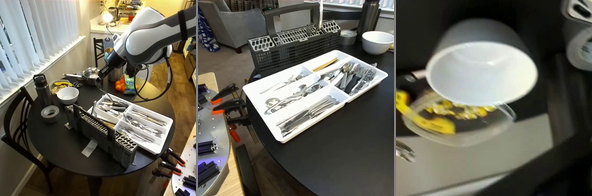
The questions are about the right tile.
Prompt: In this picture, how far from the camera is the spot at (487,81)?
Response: Around 67.4 cm.

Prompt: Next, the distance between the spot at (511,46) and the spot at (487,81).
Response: Around 13.4 cm.

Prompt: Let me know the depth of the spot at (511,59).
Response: Around 64.4 cm.

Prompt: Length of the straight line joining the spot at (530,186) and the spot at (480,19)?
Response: Around 51.7 cm.

